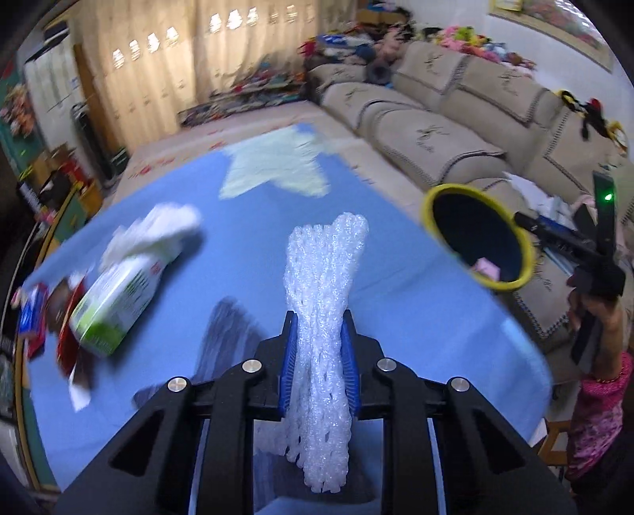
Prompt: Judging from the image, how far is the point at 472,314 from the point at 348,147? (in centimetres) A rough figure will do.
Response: Approx. 144 cm.

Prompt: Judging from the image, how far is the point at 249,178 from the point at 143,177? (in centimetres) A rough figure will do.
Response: Approx. 165 cm.

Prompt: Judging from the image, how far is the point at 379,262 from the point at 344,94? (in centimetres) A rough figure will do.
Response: Approx. 173 cm.

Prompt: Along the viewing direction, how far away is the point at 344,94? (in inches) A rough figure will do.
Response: Approx. 58 in.

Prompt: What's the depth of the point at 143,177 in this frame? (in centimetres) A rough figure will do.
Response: Approx. 138 cm.

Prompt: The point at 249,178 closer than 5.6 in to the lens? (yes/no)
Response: No.

